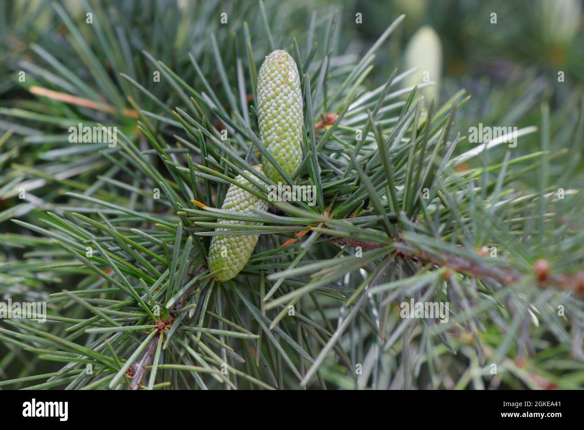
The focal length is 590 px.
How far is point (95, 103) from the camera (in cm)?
25.4
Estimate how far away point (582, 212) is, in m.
0.149
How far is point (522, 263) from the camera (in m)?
0.144
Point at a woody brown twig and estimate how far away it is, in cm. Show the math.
Pixel: (153, 342)
Endpoints: (128, 388), (203, 266)
Apparent size = sqrt((203 - 128)^2 + (388 - 266)^2) = 143 px
Real size ≈ 4.1 cm
Distance from the camera = focal length * real size / apparent size = 590 * 4.1 / 143 = 16.9 cm
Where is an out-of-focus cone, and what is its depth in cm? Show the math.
Pixel: (424, 61)
Endpoints: (422, 27), (428, 102)
Apparent size = sqrt((428 - 422)^2 + (102 - 27)^2) = 75 px
Real size ≈ 3.6 cm
Distance from the camera = focal length * real size / apparent size = 590 * 3.6 / 75 = 28.3 cm
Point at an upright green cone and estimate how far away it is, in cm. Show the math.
Pixel: (280, 113)
Endpoints: (277, 50), (283, 182)
Apparent size = sqrt((283 - 277)^2 + (182 - 50)^2) = 132 px
Real size ≈ 4.0 cm
Distance from the camera = focal length * real size / apparent size = 590 * 4.0 / 132 = 17.9 cm
